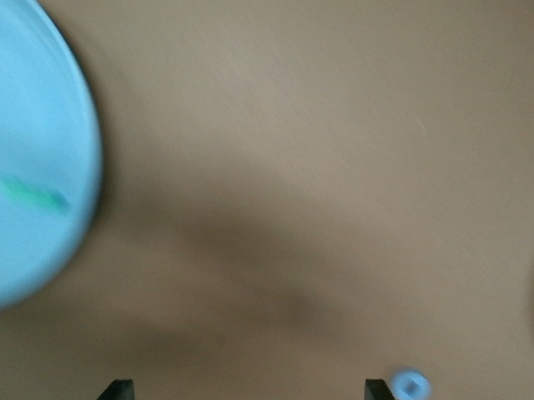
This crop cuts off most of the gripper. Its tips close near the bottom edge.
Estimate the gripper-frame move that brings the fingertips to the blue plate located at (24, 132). Go 132 millimeters to the left, 118 millimeters up and 66 millimeters forward.
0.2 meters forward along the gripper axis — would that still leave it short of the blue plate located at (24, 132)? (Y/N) N
